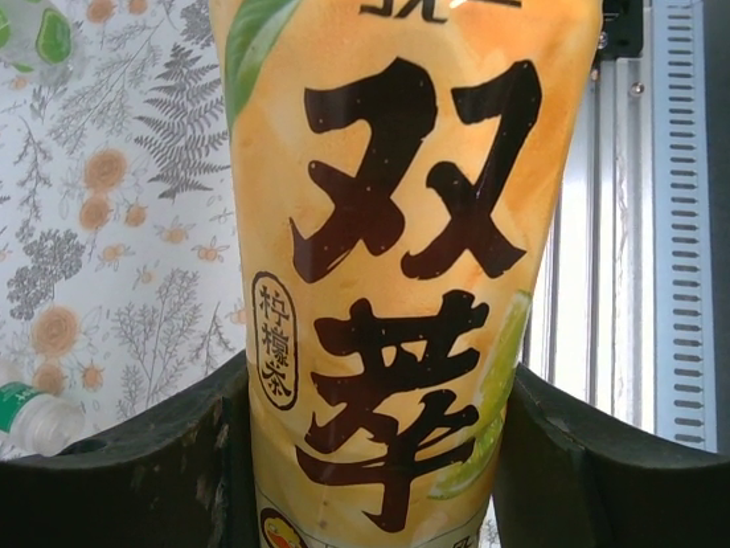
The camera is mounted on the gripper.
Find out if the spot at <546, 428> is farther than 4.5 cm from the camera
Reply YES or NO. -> YES
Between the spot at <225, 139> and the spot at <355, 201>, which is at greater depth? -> the spot at <225, 139>
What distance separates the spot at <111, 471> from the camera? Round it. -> ~6 cm
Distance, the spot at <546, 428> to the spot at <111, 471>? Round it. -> ~7 cm
